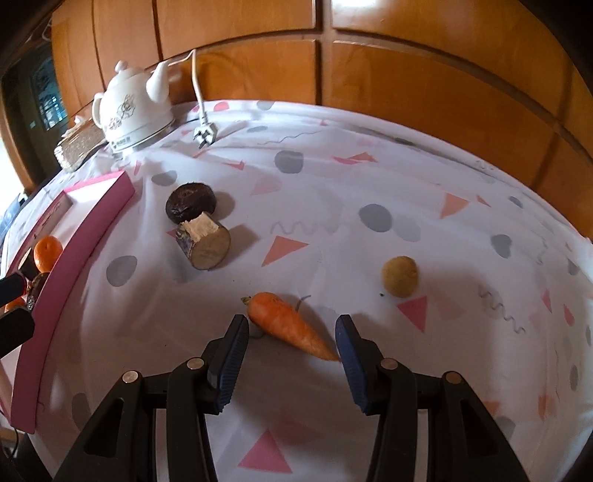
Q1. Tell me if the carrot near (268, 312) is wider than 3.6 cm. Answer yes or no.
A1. No.

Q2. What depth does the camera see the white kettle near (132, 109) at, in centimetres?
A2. About 25.7 cm.

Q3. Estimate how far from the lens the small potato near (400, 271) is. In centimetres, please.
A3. About 12.9 cm.

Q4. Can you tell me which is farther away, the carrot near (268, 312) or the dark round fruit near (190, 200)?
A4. The dark round fruit.

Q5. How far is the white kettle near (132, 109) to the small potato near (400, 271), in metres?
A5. About 0.451 m.

